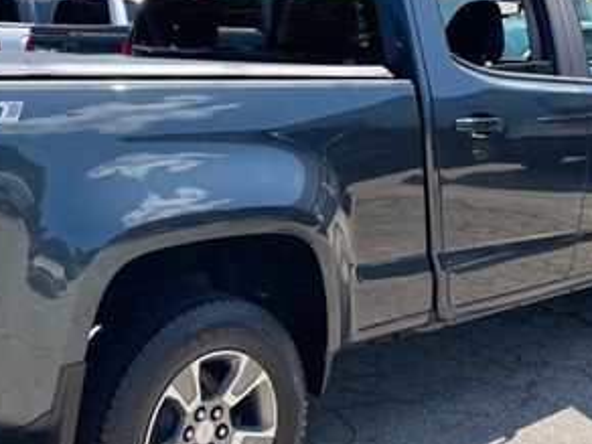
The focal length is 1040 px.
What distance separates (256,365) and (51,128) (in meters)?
1.04

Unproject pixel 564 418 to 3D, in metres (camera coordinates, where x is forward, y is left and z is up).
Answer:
(4.49, -1.11, -0.82)

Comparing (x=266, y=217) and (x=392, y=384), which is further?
(x=392, y=384)

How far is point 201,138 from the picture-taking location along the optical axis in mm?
2983

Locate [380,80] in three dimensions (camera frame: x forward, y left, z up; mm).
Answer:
(3559, -282, 481)

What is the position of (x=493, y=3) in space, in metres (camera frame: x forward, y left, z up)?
(4.14, -0.77, 0.86)

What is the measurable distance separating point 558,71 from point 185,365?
220 centimetres

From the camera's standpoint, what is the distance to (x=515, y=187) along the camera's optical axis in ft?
13.4

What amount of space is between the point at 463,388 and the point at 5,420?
2.60 meters

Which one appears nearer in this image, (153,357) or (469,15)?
(153,357)

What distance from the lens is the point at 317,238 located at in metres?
3.29

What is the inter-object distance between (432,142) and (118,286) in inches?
49.0

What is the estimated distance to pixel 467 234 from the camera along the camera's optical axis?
3904mm

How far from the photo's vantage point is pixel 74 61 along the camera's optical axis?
2859 millimetres

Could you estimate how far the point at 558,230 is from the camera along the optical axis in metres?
4.35

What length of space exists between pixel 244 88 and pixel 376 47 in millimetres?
839

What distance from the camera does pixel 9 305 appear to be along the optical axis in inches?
102

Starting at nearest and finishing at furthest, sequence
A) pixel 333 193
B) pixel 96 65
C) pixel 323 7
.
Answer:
pixel 96 65 → pixel 333 193 → pixel 323 7

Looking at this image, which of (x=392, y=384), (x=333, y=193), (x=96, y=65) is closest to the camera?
(x=96, y=65)

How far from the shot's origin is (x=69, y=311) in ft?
8.86

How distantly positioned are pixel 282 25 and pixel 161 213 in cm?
161

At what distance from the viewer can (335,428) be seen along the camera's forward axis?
4305 millimetres

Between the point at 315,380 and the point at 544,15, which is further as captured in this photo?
the point at 544,15
